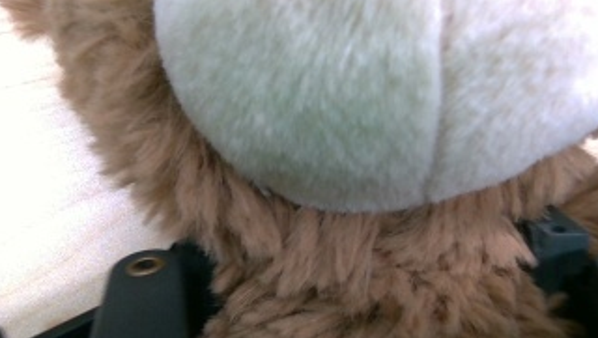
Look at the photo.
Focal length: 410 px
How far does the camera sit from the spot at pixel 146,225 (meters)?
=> 0.133 m
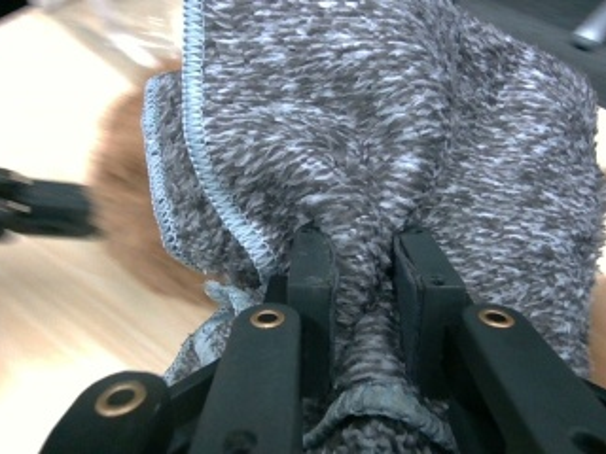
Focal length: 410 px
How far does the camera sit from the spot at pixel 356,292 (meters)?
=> 0.091 m
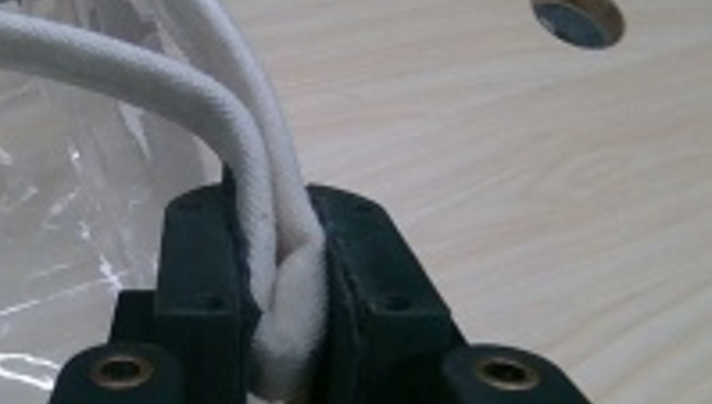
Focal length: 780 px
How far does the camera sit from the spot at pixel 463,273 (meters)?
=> 0.327 m
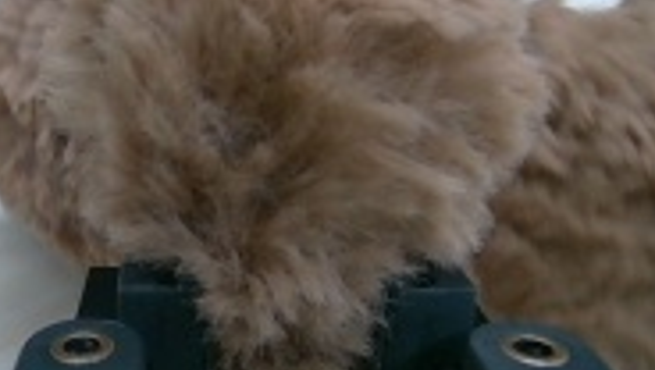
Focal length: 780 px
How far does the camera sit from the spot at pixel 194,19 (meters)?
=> 0.083 m
